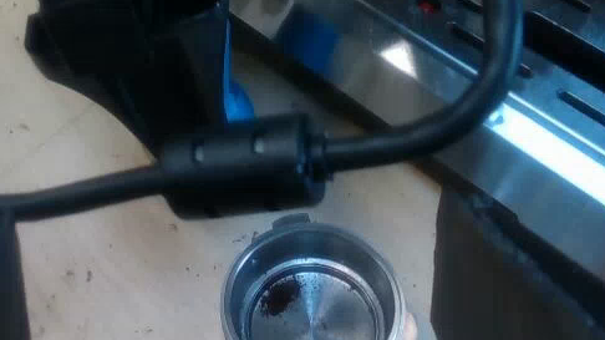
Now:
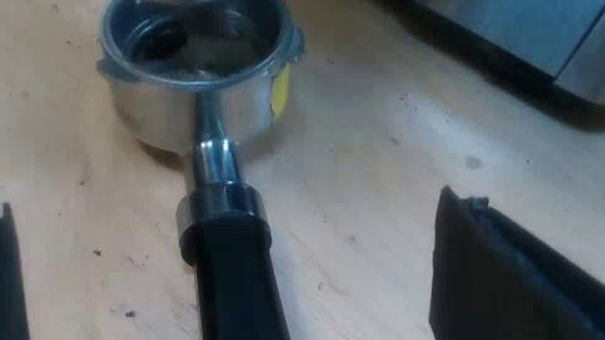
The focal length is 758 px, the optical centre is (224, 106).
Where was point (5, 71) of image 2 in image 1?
[130, 303]
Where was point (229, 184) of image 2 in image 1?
out of view
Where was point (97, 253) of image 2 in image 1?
out of view
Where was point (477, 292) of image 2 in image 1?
on the gripper
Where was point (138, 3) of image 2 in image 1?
[260, 263]
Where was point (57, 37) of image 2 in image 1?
[177, 263]
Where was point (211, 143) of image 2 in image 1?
out of view
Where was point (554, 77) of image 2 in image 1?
out of view
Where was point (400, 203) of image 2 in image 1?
out of view
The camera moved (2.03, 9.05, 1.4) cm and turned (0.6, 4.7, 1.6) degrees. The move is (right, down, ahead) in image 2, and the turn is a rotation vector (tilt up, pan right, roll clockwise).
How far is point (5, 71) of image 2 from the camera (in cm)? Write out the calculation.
Match in image 1: (130, 303)
Lens distortion: small
Without the rotation = (130, 303) rotated by (-0.6, -4.7, -1.6) degrees = (71, 318)
Shift in y = 318 - 71 = 247 px
Pixels from centre = 318 - 106 = 212 px
Depth = (focal length × move down - pixels from centre × move ahead) / shift = (758 × 9.05 - 212 × 1.4) / 247 = (6859.9 - 296.8) / 247 = 6563.1 / 247 = 26.6 cm
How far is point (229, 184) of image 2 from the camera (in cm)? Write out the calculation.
Match in image 1: out of view, so can't triangulate
Depth ≈ 21.4 cm
